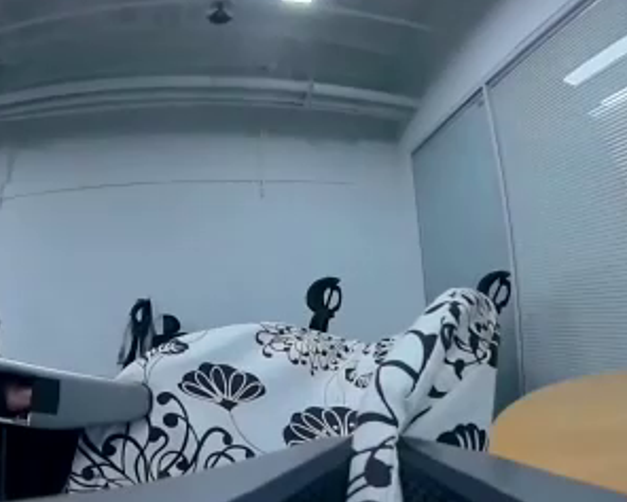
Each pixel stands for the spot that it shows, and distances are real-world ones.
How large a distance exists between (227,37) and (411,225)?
2236 millimetres

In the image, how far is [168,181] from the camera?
2.562 metres

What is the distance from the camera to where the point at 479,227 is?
185.7 centimetres

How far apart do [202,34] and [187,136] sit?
32.74 inches

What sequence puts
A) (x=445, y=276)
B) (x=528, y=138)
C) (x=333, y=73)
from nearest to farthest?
(x=528, y=138)
(x=445, y=276)
(x=333, y=73)

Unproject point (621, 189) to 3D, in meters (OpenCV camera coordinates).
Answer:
(1.211, -0.286, 0.910)

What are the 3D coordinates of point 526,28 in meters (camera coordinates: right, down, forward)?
(1.091, -1.273, 1.329)

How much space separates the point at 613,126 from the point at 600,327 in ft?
2.890

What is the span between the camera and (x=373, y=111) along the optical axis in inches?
102.52

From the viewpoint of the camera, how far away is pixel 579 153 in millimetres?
1113

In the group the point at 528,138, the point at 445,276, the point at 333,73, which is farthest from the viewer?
the point at 333,73

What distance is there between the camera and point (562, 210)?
1.220 metres

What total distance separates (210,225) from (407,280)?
168.1 cm

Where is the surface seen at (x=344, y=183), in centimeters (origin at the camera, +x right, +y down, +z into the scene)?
(25.8, -59.6, 277.8)

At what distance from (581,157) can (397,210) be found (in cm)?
174.5

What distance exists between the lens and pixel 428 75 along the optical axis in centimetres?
237.9

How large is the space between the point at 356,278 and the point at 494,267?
1.160 metres

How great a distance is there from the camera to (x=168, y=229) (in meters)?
2.483

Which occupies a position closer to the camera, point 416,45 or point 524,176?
point 524,176

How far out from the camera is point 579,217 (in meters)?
1.124

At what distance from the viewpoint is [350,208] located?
273.4cm

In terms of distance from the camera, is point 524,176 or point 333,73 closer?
point 524,176

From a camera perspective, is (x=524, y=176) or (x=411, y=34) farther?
(x=411, y=34)
